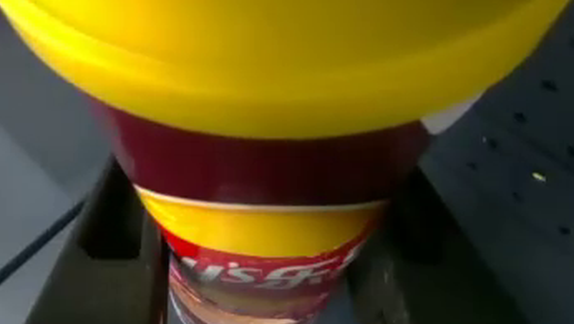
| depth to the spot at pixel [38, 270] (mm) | 254 |
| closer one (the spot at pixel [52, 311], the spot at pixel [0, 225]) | spot at pixel [52, 311] |
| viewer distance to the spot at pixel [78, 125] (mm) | 293 |
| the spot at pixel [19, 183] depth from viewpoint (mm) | 273 |
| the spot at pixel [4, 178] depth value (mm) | 274 |
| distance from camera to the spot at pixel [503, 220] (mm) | 295 |
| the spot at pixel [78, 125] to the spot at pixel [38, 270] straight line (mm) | 82 |
